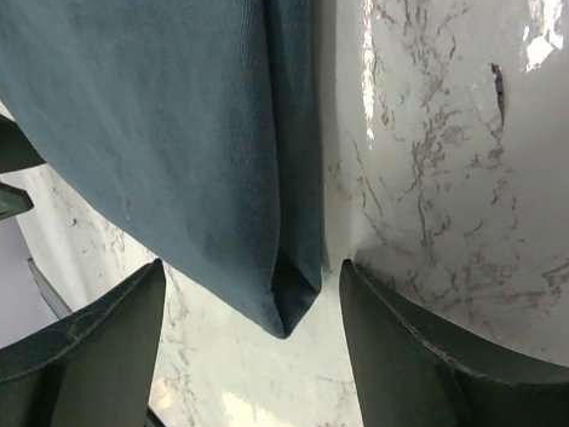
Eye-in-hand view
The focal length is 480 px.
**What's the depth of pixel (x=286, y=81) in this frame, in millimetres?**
126

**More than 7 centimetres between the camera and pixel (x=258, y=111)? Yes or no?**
yes

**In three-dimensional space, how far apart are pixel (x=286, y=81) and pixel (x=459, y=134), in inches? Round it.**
2

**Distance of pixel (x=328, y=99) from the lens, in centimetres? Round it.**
13

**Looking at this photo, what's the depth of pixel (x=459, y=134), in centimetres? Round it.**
11

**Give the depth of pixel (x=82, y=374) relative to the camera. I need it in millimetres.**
78

